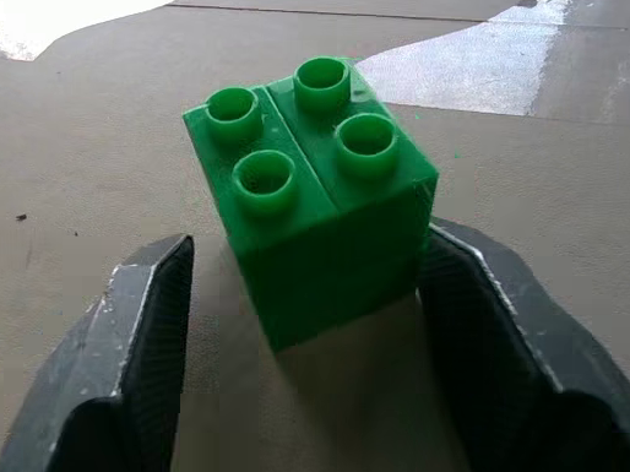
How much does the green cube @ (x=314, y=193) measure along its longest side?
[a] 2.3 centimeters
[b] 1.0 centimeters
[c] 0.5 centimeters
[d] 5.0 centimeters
d
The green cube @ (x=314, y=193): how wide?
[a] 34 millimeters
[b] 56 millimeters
a
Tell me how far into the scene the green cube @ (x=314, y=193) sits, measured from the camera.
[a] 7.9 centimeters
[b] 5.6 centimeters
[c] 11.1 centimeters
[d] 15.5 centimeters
a
